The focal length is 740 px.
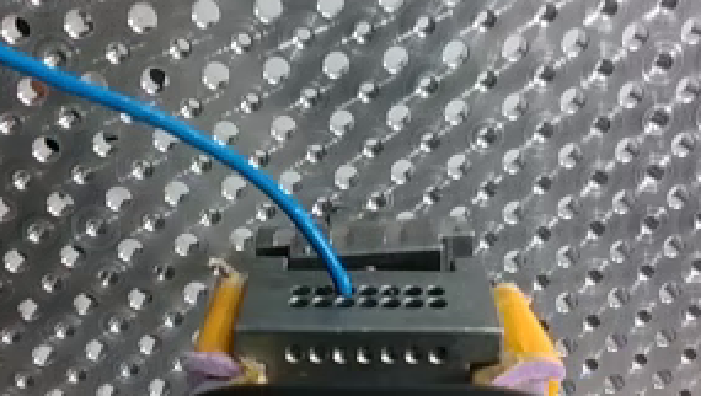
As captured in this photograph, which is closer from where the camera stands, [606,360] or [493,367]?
[493,367]

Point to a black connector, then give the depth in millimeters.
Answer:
(365, 313), 116 millimeters

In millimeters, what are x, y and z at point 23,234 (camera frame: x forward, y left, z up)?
(264, 115, -13)

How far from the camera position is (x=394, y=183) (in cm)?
26.2

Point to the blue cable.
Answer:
(82, 84)

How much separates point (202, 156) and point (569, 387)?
6.81 inches

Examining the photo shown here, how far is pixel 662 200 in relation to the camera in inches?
10.61

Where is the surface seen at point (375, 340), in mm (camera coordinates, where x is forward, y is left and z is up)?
(114, -4, -22)

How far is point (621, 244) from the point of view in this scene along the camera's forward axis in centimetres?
27.7

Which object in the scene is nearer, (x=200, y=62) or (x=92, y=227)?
(x=200, y=62)

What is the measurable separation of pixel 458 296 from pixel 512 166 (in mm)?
151

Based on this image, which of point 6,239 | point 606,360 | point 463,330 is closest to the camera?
point 463,330

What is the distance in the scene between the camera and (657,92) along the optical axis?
0.832ft

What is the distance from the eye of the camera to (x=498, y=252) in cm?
27.4

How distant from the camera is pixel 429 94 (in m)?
0.251

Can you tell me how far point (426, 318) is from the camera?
4.51 inches

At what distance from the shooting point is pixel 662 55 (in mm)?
249

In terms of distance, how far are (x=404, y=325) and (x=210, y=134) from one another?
15.6cm

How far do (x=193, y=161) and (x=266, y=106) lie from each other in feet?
0.106
